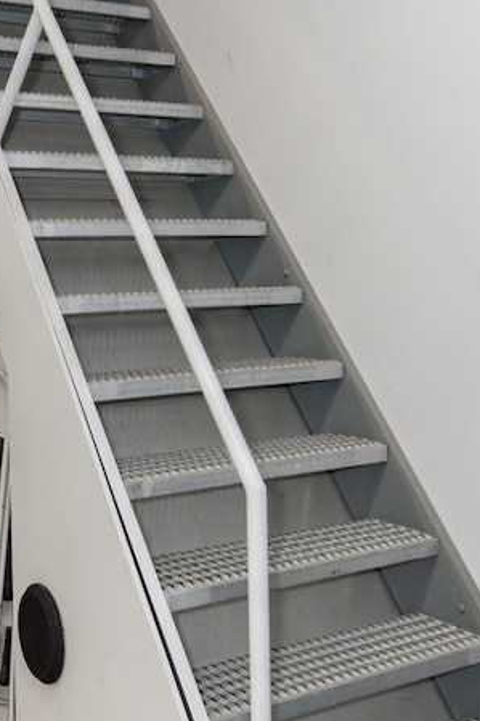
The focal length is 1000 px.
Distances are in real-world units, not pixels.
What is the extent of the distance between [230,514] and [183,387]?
1.46 feet

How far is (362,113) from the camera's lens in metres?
3.20

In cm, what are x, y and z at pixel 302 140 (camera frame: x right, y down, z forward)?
(22, -77, 349)

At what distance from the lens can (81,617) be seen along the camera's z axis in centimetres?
286

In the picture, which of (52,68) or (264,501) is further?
(52,68)

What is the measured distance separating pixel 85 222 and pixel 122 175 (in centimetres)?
62

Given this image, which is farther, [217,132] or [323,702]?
[217,132]

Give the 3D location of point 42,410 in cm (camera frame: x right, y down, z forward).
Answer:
(-59, 15, 301)

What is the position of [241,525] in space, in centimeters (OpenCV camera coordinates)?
(0, 51, 321)

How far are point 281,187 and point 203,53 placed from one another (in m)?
0.78

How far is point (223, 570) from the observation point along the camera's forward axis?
2.84 m

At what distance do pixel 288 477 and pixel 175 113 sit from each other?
152cm

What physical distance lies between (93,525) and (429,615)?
1.08 m

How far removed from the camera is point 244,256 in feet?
12.5

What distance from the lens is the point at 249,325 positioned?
377 cm

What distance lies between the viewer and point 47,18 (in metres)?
3.01

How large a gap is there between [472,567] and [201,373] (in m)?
1.20

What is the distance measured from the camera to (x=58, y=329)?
113 inches

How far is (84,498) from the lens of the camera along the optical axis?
2783mm

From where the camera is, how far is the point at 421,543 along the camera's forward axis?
9.99 ft

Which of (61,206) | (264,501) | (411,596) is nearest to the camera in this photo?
(264,501)

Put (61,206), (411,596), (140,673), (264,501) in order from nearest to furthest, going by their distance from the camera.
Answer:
(264,501) → (140,673) → (411,596) → (61,206)

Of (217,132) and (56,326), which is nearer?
(56,326)
